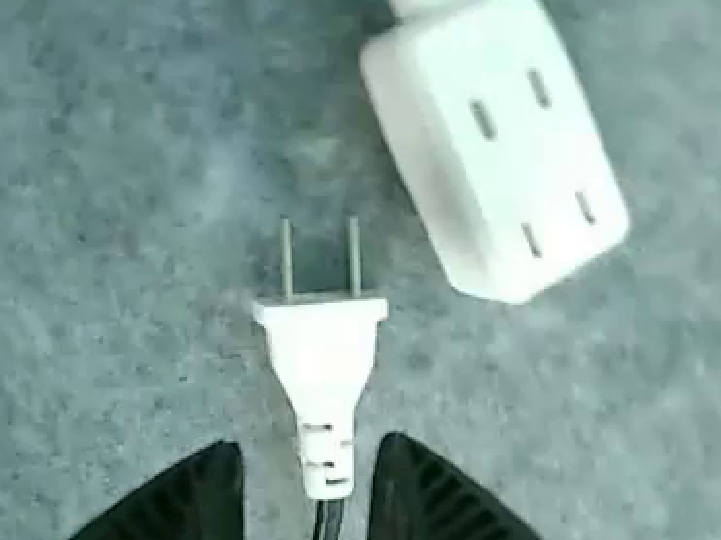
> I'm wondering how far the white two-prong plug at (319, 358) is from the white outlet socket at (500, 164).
0.044 m
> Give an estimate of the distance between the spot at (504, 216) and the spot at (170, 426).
0.073 m or so.
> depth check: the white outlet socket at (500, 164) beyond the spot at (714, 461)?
No.
